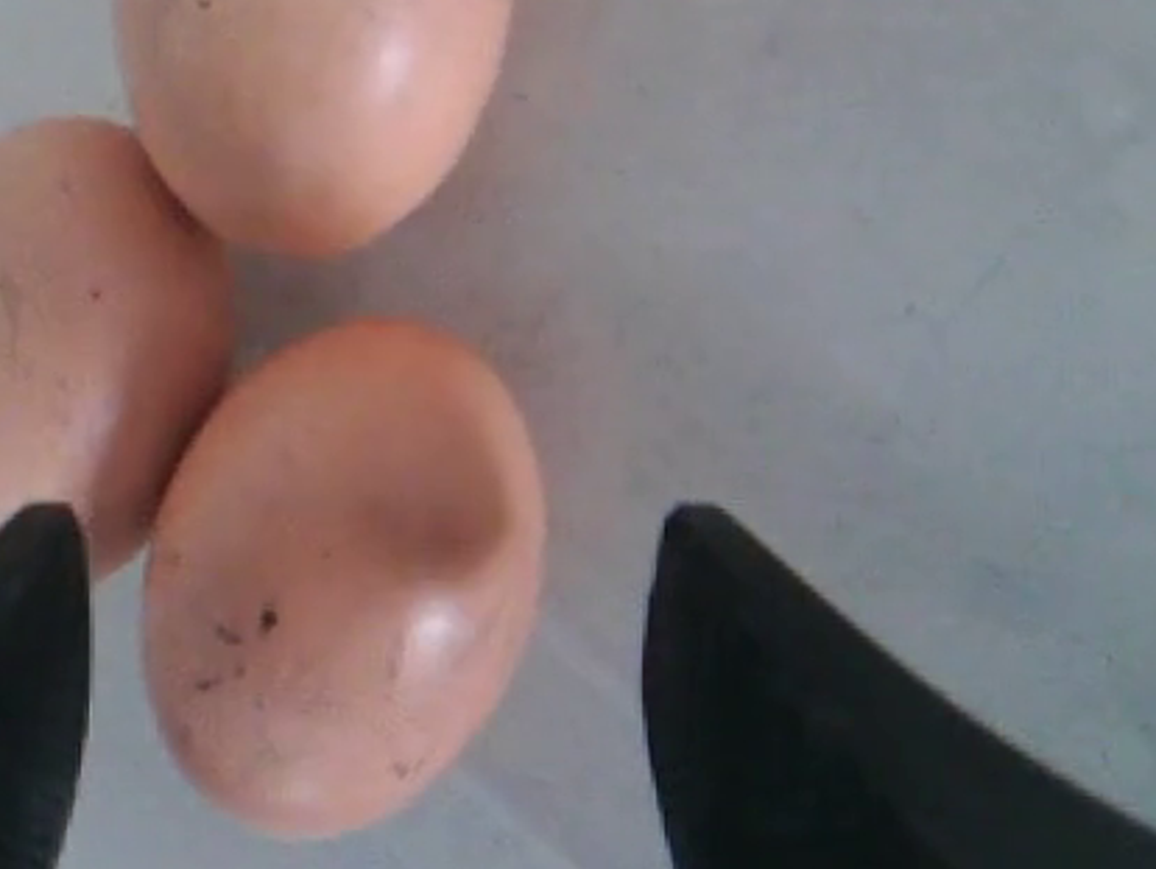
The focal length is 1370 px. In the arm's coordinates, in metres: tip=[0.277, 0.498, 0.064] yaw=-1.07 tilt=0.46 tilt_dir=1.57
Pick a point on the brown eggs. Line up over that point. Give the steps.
Brown eggs: pixel (342, 571)
Spot straight below the gripper: (421, 555)
Gap right in the picture: about -0.007 m
Gap up in the picture: about -0.002 m
Picture right, in the arm's axes = (cos(yaw), sin(yaw)) = (cos(-1.07), sin(-1.07)) = (0.480, -0.877)
Picture up, in the arm's axes = (-sin(yaw), cos(yaw)) = (0.877, 0.480)
Move = gap right * picture right + gap up * picture up = -0.007 * (0.480, -0.877) + (-0.002) * (0.877, 0.480) = (-0.005, 0.005) m
Goal = tip + move = (0.277, 0.498) + (-0.005, 0.005) = (0.272, 0.503) m
Distance to move = sqrt((-0.005)^2 + 0.005^2) = 0.007 m
Already lined up (within 0.02 m)? 0.007 < 0.02, so yes
